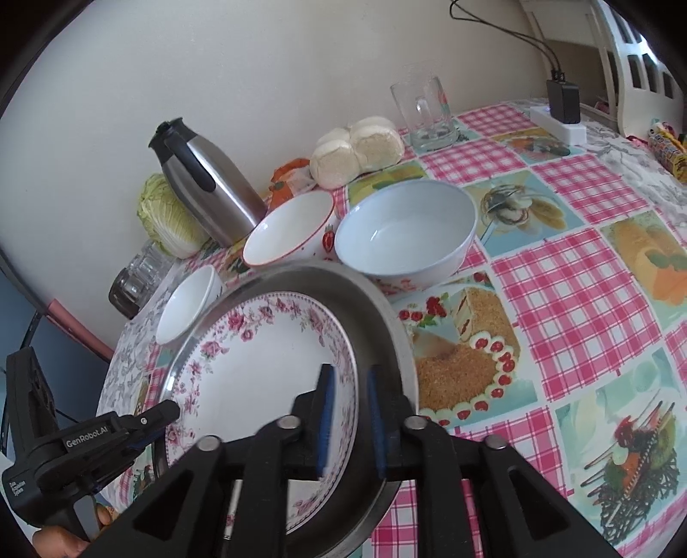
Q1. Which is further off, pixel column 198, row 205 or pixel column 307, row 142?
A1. Pixel column 307, row 142.

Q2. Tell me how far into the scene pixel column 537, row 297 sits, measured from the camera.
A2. 6.3 inches.

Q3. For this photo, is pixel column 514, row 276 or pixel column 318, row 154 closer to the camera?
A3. Pixel column 514, row 276.

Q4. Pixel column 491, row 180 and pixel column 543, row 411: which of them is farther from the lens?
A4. Pixel column 491, row 180.

